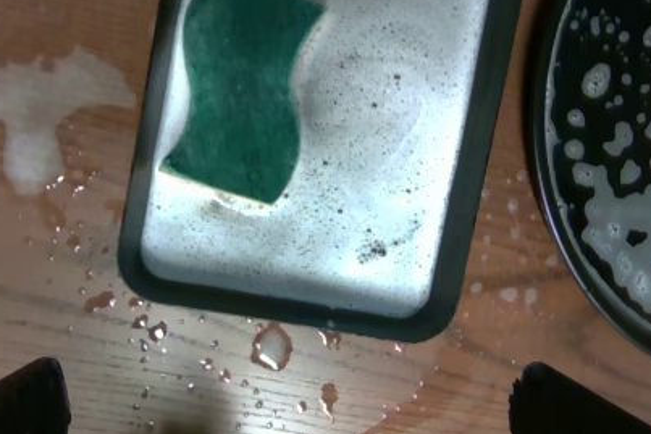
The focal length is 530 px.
Operator: Do I correct left or right to get aligned with the green sponge at (247, 83)?
Robot: Left.
Operator: my fingertips and the foam blob at (29, 105): how far apart, in millimeters?
Robot: Around 273 mm.
Operator: How far does the hand have to reach forward to get level with the rectangular silver tray at (417, 155), in millimeters?
Robot: Around 222 mm.
Operator: how far forward along the gripper's pointing direction is the green sponge at (247, 83) relative to the finger tips
Measure in millimeters.
Robot: Around 209 mm.
Operator: How should I move, left or right, to get my gripper in line with the rectangular silver tray at (417, 155)?
Robot: Right.
